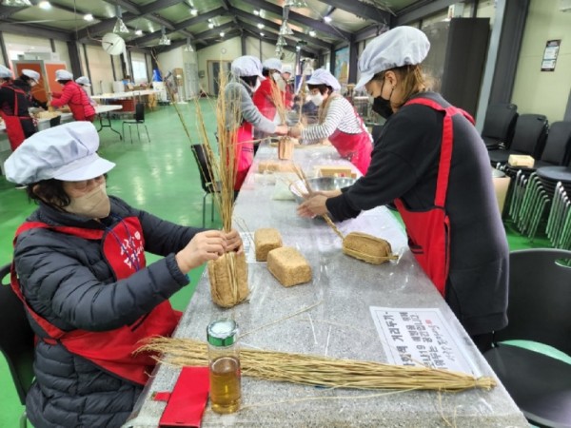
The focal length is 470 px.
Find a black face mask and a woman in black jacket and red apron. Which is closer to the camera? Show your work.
Black face mask: pixel (383, 105), depth ≈ 159.3 cm
Woman in black jacket and red apron: pixel (430, 184), depth ≈ 136.6 cm
Compare the depths: 136.6 < 159.3
Closer to the camera: woman in black jacket and red apron
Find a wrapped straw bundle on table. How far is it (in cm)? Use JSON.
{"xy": [320, 369], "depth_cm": 102.3}
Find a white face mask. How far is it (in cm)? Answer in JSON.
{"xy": [91, 204], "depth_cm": 120.1}
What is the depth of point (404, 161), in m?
1.35
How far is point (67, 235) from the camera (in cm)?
116.8
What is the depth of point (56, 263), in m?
1.10
